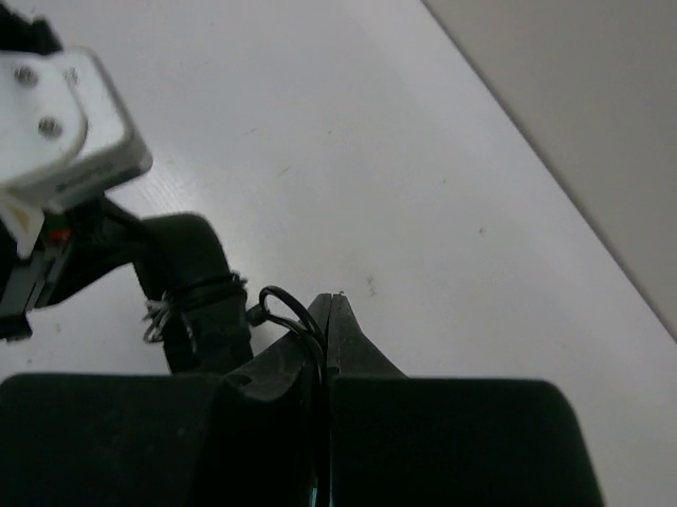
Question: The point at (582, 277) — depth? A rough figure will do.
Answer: Looks like 56 centimeters.

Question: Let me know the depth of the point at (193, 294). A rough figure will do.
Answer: Approximately 23 centimeters.

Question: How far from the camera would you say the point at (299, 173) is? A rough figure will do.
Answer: Looks like 51 centimeters.

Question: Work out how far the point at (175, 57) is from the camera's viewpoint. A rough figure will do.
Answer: 51 centimeters.

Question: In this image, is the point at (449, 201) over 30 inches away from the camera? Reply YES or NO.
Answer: NO

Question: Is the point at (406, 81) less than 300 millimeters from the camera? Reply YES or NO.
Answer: NO

